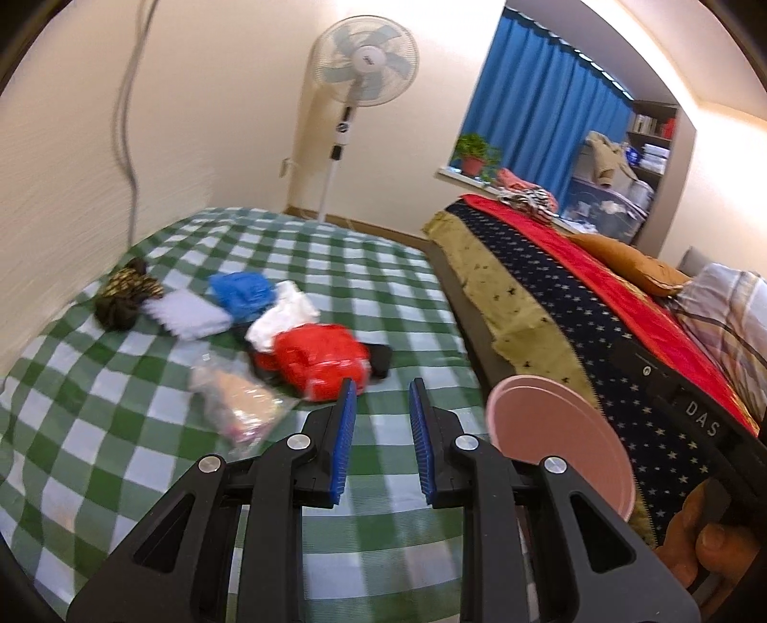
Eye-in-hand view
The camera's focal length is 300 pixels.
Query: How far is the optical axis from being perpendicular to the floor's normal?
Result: around 32 deg
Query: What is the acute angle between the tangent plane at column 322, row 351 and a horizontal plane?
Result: around 15 deg
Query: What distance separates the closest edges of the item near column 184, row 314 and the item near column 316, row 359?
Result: around 5.5 centimetres
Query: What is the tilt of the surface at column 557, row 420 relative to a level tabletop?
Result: around 71 deg
